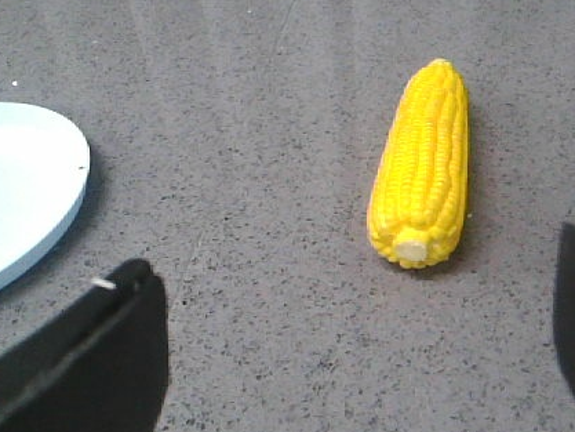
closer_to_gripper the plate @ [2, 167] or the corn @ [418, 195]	the corn
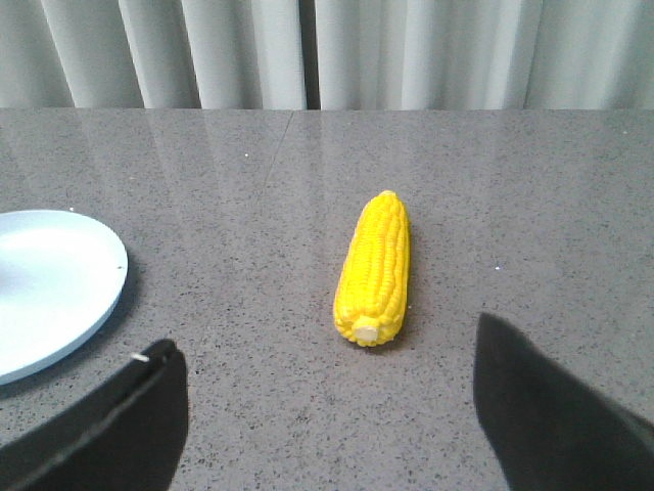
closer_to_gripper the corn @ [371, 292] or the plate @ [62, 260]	the corn
